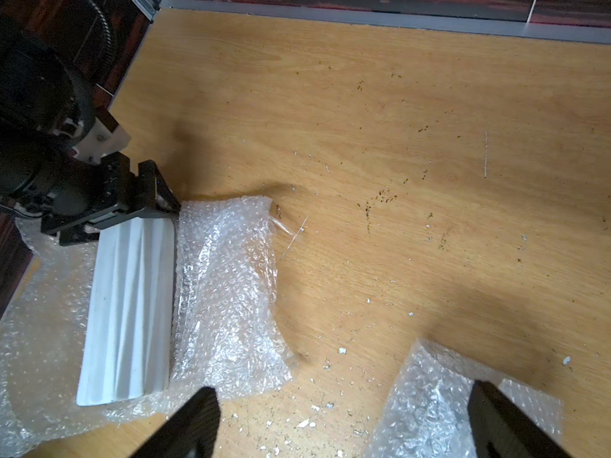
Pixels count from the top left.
(1) How much extra distance from the camera does the point at x=109, y=334 have compared with the point at x=478, y=391? Reply in plain English.
Solution: by 24.3 centimeters
(2) How much farther off is the point at x=180, y=0 than the point at x=329, y=324? Reply in plain English.
Solution: The point at x=180, y=0 sits 26.5 centimeters further back.
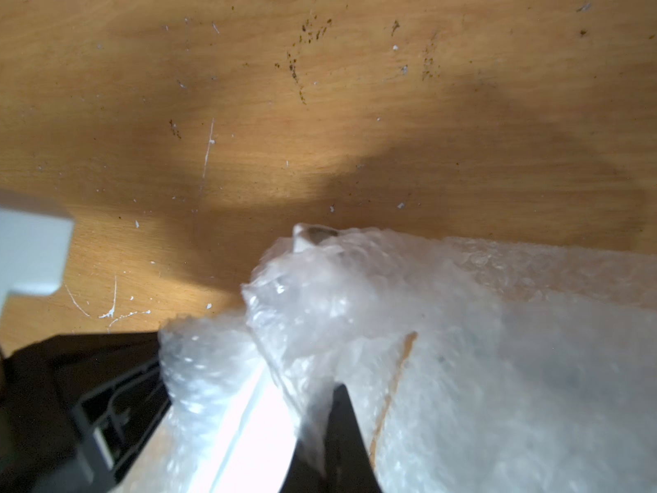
(3) How much extra distance from the camera does the point at x=551, y=111 have compared with the point at x=124, y=377? Reply in plain English.
Solution: by 2.8 centimeters
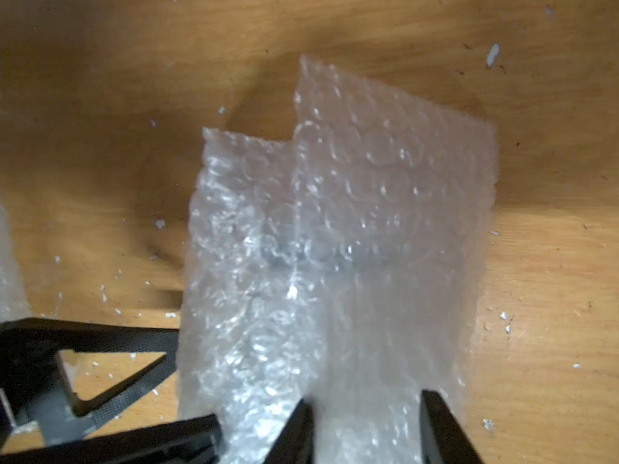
(4) How much extra distance from the camera does the point at x=98, y=302 have compared with the point at x=175, y=14? Reply in plain English.
Solution: by 7.9 centimeters
